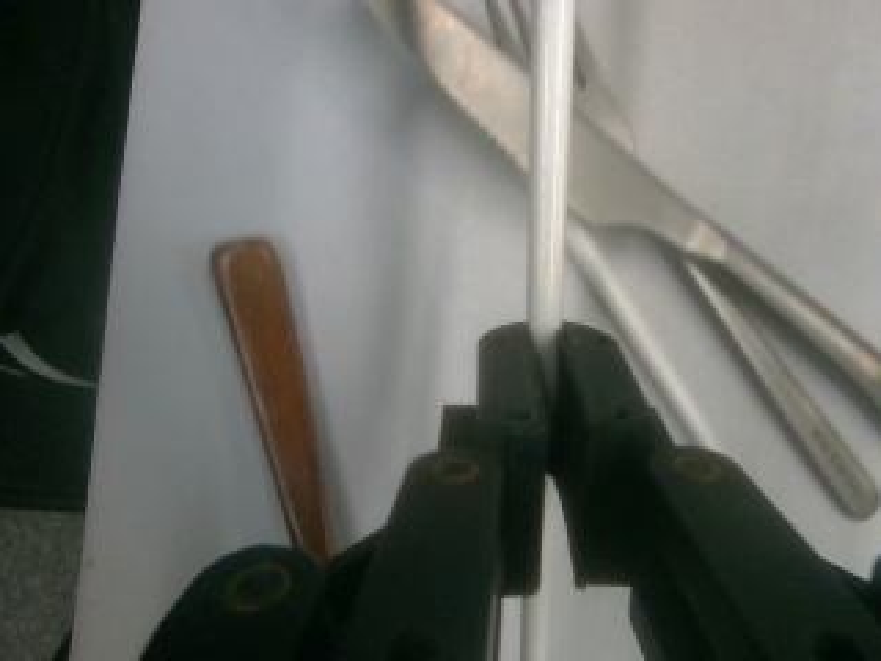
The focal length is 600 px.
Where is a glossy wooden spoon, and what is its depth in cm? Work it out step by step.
Position in the image: (243, 263)
Opposite edges: (255, 406), (307, 391)
Span in pixels = sqrt((307 - 255)^2 + (406 - 391)^2) = 54 px
Physical span ≈ 1.3 cm
Depth = focal length * physical span / span in pixels = 600 * 1.3 / 54 = 14.4 cm
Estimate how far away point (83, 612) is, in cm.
15.3
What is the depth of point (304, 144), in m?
0.151
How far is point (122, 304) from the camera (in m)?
0.148
